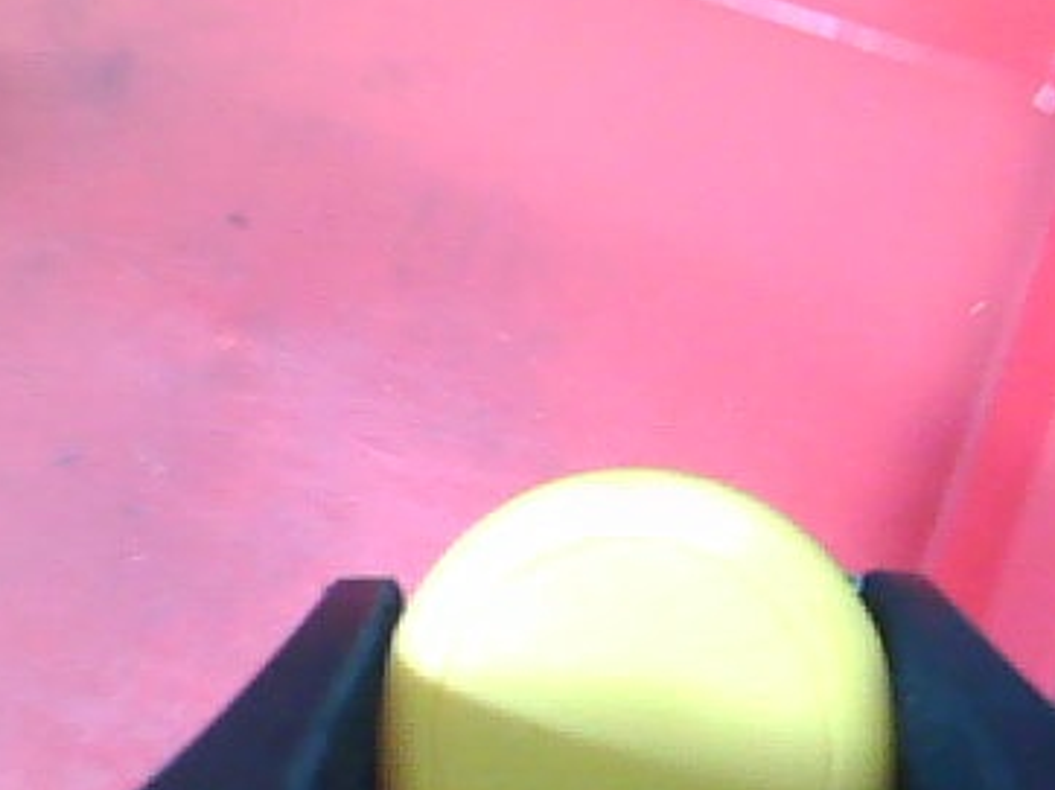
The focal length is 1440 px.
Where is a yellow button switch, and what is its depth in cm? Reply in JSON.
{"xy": [639, 724], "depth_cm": 9.9}
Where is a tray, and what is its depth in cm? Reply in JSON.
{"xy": [368, 118], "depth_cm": 30.7}
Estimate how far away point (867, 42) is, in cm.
30.0
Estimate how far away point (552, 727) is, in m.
0.091
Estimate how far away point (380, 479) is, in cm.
28.2
